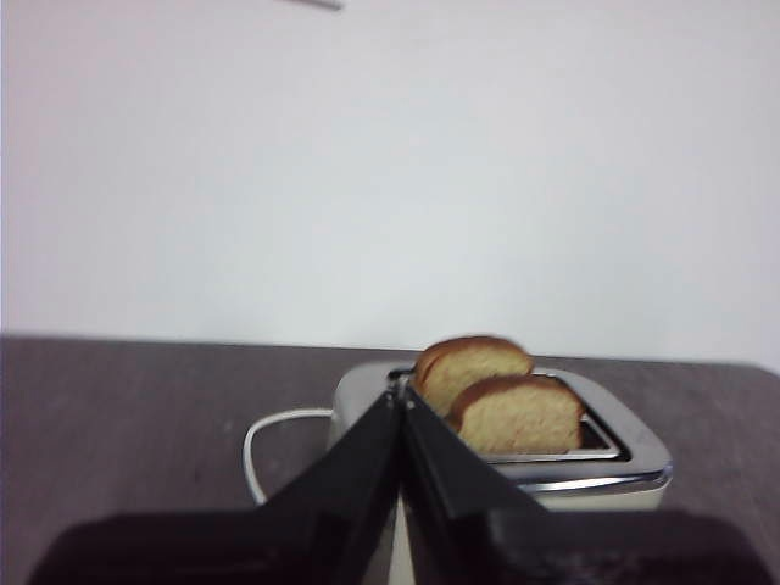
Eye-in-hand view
whats the distance to the brown crust @ (485,386) from the gripper fingers
[A] 10.1 in
[B] 16.3 in
[C] 26.2 in
[D] 42.2 in
[A] 10.1 in
Tell me the along-axis distance from the gripper's tips to the bread @ (507,413).
[A] 4.5 in
[B] 8.4 in
[B] 8.4 in
Could you tell me the side and height adjustment to line the gripper up with the bread @ (507,413)?
[A] left 2.9 in / up 5.5 in
[B] left 2.9 in / down 5.5 in
[C] right 2.9 in / down 5.5 in
[D] right 2.9 in / up 5.5 in
[C] right 2.9 in / down 5.5 in
